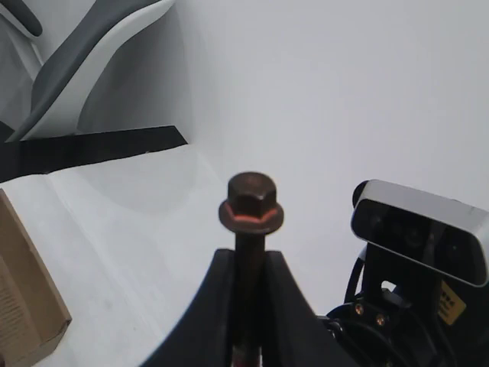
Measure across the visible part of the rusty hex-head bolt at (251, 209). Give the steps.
True size ≈ 1.7 cm
Opposite edges: (250, 233), (254, 172)
Apparent size = √((254 - 250)² + (233 - 172)²) = 61 px
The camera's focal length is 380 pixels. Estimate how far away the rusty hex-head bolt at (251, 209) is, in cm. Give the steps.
Distance from the camera = focal length · true size / apparent size = 380 · 1.7 / 61 = 10.6 cm
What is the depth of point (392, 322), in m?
0.190
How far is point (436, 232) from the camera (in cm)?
18.7
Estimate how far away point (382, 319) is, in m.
0.190
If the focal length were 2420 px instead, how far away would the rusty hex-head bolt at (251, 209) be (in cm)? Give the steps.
Distance from the camera = focal length · true size / apparent size = 2420 · 1.7 / 61 = 67.4 cm
